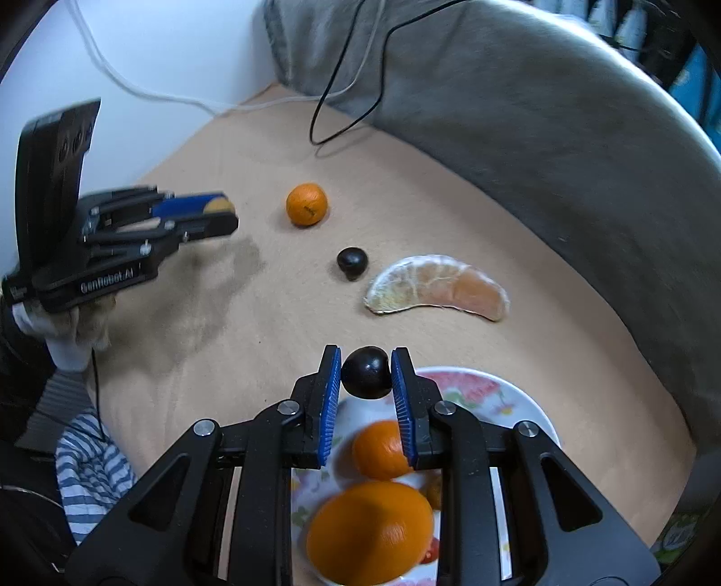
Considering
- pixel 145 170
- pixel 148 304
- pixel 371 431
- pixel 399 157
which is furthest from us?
pixel 145 170

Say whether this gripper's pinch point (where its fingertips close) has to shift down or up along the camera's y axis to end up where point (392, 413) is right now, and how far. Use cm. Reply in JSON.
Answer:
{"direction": "down", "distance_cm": 4.3}

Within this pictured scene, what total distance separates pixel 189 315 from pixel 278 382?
0.10 meters

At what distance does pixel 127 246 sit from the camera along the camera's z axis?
0.11m

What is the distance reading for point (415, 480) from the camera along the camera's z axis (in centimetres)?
14.8

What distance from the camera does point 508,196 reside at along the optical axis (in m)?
0.23

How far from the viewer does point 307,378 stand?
10.2 centimetres

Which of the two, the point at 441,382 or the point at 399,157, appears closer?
the point at 441,382

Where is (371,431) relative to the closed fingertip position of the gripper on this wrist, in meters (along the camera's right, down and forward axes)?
(0.004, 0.045, 0.011)

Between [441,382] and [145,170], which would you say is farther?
[145,170]

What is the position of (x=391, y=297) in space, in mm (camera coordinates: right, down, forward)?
(20, 9, 197)

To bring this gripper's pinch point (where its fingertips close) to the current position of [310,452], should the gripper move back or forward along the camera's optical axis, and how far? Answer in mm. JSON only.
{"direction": "back", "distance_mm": 64}

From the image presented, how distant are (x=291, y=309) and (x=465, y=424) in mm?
164

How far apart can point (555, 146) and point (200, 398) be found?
13.13 inches

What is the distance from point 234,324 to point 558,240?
0.29 metres

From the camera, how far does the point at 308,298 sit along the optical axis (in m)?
0.21

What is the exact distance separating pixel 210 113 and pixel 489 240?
0.43 m

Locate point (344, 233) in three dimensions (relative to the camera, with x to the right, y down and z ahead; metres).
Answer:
(-0.015, -0.044, 0.235)

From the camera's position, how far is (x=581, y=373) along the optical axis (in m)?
0.17

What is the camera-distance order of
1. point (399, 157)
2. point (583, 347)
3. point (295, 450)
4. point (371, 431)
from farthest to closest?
point (399, 157), point (583, 347), point (371, 431), point (295, 450)

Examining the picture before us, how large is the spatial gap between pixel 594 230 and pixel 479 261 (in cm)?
11.1

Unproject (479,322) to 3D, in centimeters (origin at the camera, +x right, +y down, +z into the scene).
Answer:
(8.9, 2.9, 19.8)

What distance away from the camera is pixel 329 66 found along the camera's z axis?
270 mm

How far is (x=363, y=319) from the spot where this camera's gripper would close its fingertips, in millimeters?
75

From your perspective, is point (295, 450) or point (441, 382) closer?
point (295, 450)

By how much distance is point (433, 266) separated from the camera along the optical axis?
194mm

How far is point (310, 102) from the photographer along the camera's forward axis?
33.8 cm
